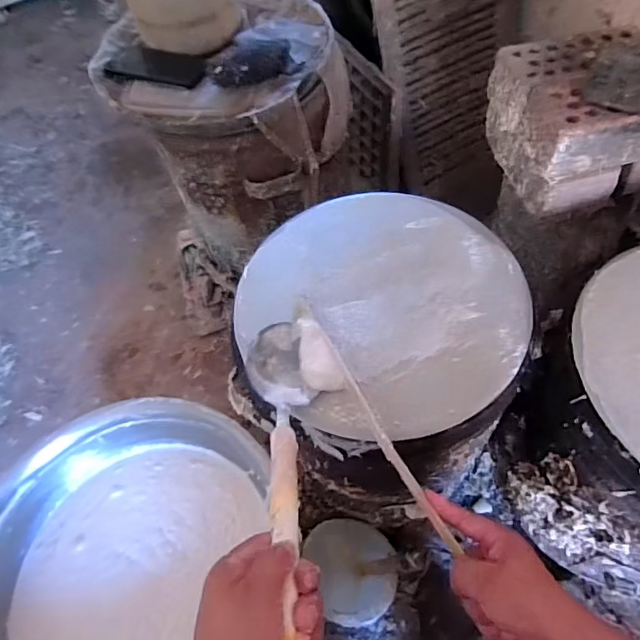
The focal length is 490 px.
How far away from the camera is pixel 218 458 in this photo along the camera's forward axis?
87.8cm

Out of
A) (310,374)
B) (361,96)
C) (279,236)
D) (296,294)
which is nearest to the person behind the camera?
(310,374)

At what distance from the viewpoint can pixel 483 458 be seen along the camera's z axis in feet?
3.115

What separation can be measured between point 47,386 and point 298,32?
4.427 ft

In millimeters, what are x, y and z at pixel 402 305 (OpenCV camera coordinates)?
(105, -19, 604)

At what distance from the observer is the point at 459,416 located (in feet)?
1.752

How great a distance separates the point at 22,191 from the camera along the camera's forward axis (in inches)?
85.94

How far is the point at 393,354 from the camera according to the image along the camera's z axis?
0.575m

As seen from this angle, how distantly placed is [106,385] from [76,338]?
23.2cm

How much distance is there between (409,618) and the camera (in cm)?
102.7

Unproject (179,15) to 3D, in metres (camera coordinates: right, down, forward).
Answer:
(-0.220, -0.485, 0.775)

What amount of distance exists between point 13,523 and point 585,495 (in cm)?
86.3

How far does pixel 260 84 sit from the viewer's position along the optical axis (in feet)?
2.648

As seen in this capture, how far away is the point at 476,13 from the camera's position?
1.055 metres

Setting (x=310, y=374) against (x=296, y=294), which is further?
(x=296, y=294)

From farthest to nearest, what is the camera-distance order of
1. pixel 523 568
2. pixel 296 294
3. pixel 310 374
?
pixel 296 294, pixel 310 374, pixel 523 568

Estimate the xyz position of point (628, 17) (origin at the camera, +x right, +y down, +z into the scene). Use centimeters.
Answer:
(60.2, -58.9, 89.8)

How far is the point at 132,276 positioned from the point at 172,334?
12.13 inches

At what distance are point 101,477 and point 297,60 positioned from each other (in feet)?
2.643

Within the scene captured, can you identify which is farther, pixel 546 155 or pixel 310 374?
pixel 546 155

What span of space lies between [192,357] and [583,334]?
4.376 ft

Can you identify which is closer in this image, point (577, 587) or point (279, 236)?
point (279, 236)

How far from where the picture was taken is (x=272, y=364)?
0.565 metres
